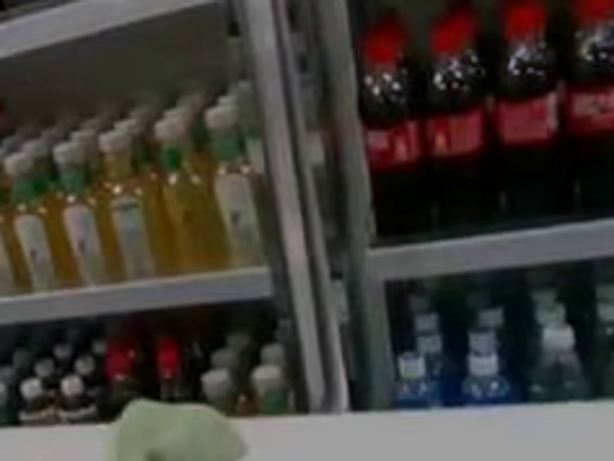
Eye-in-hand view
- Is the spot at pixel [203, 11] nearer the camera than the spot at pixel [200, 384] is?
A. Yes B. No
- B.
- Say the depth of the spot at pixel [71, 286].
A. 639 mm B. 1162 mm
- B.
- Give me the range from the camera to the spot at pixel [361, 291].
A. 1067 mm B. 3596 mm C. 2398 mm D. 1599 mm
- A.
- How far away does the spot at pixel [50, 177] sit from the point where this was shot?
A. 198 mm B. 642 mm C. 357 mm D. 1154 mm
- D.
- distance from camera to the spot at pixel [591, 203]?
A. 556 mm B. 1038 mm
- B.
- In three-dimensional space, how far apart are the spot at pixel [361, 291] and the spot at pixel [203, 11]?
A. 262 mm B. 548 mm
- B.
